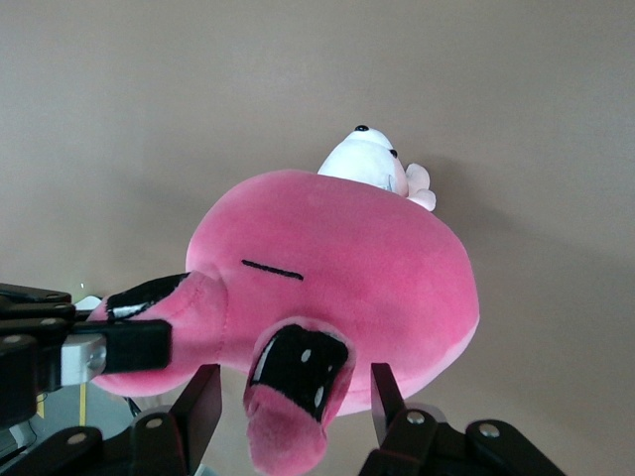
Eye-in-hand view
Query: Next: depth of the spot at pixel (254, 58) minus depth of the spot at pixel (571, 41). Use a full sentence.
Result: Taking the spot at pixel (571, 41) as the reference, the spot at pixel (254, 58) is farther away by 19.4 centimeters.
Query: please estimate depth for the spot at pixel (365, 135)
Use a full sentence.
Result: Looking through the camera, the spot at pixel (365, 135) is about 40.6 centimeters away.
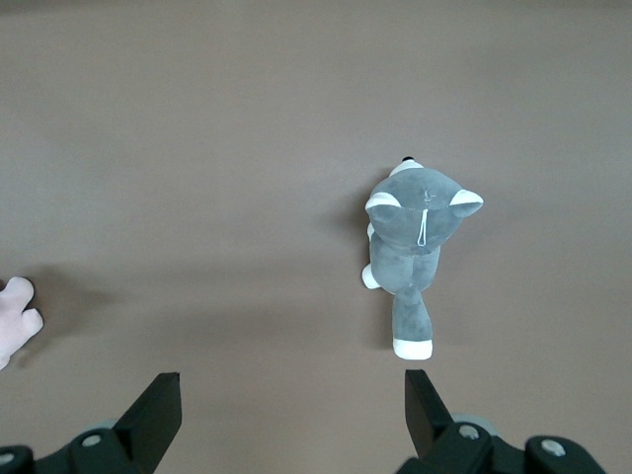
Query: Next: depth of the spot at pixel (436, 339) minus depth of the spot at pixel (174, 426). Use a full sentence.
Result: Taking the spot at pixel (174, 426) as the reference, the spot at pixel (436, 339) is farther away by 47.9 centimeters.
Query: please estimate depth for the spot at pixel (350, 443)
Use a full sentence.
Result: Looking through the camera, the spot at pixel (350, 443) is about 63.3 centimeters away.
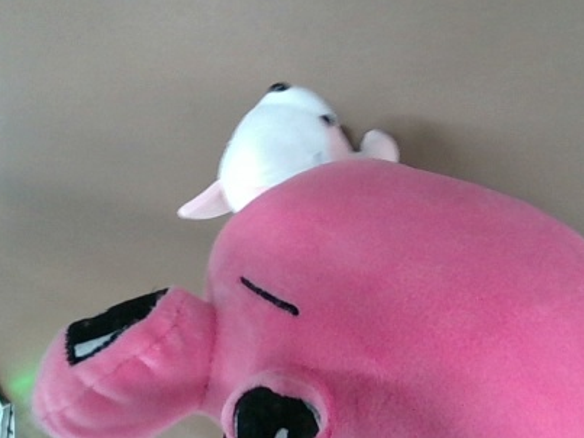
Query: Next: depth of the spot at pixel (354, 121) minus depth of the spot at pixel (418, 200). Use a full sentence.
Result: Taking the spot at pixel (418, 200) as the reference, the spot at pixel (354, 121) is farther away by 33.7 centimeters.
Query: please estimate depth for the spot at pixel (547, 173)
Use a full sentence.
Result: Looking through the camera, the spot at pixel (547, 173) is about 46.5 centimeters away.
